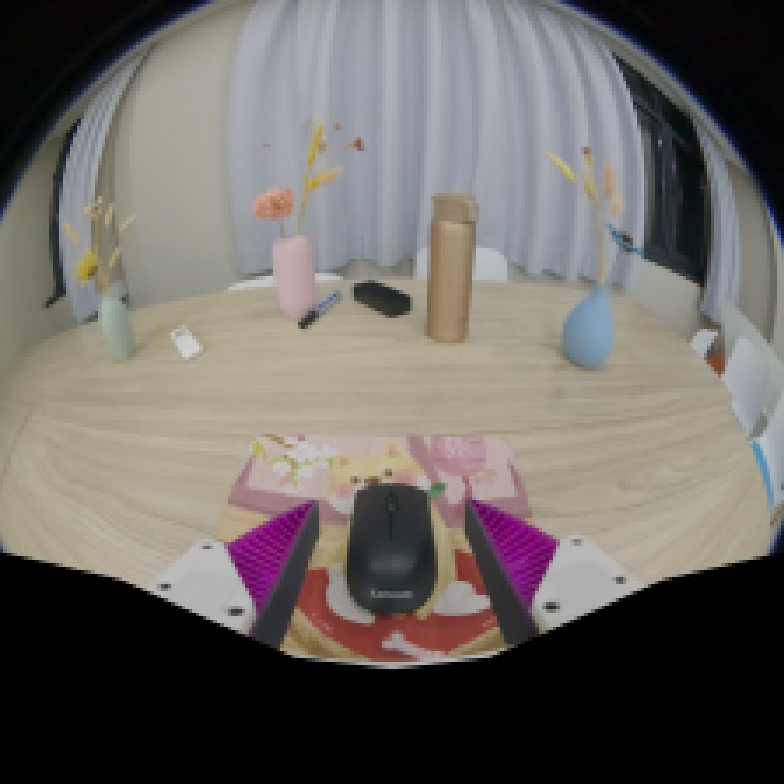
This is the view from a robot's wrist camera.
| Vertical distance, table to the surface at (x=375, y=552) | 35 millimeters. |
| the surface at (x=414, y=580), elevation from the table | 33 millimeters. |
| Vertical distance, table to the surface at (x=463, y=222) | 179 millimeters. |
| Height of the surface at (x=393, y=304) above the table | 23 millimeters. |
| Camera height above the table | 219 millimeters. |
